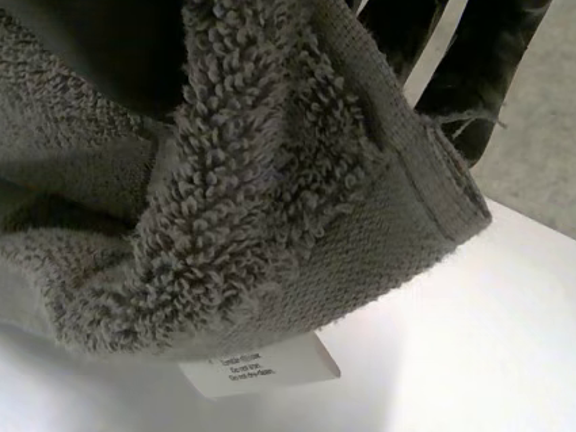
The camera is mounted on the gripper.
viewer distance to the surface at [548, 375]: 0.327 m.
farther item, the surface at [256, 408] vs the surface at [538, 104]: The surface at [538, 104].
the surface at [194, 406] camera distance: 0.202 m.
